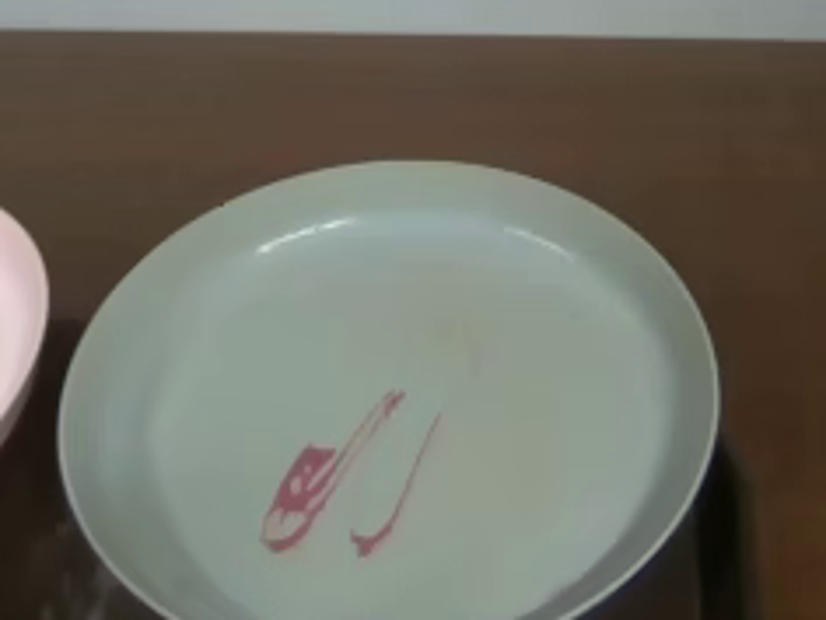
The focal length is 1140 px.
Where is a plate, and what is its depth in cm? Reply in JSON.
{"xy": [390, 408], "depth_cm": 35.2}
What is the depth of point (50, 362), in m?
0.389
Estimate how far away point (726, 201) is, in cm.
47.8
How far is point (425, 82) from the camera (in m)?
0.590
